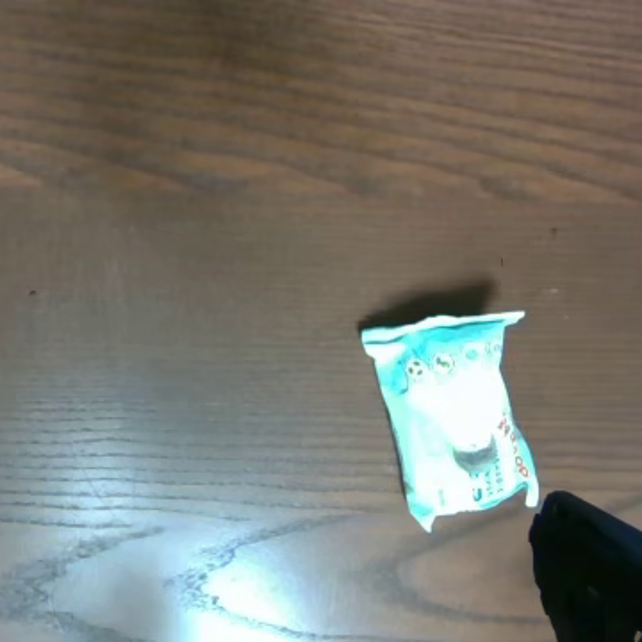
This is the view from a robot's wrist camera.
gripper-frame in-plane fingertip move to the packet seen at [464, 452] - 11.9cm to the right / 13.3cm down.
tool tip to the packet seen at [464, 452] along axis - 18.5cm.
